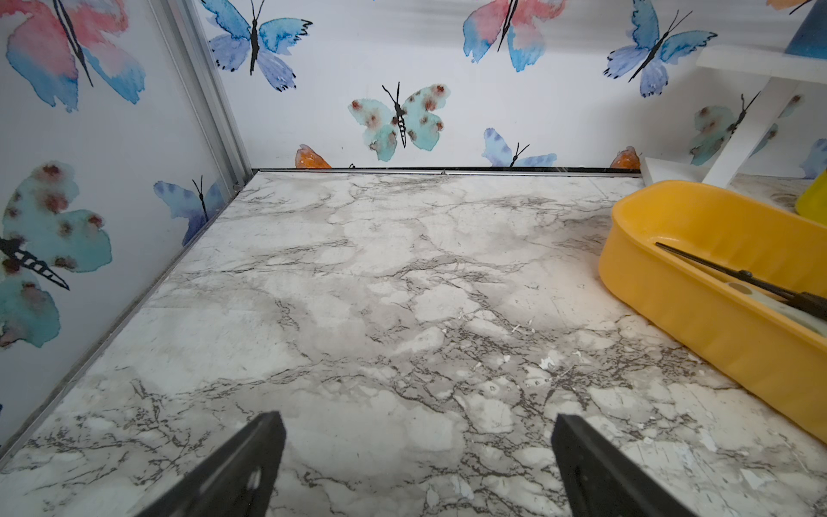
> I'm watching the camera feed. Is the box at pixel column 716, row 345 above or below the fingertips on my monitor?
Above.
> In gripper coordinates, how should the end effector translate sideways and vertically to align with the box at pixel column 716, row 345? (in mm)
214 mm to the right / 55 mm down.
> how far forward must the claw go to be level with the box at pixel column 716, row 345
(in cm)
9.8 cm.
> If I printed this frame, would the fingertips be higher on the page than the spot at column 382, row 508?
Yes.
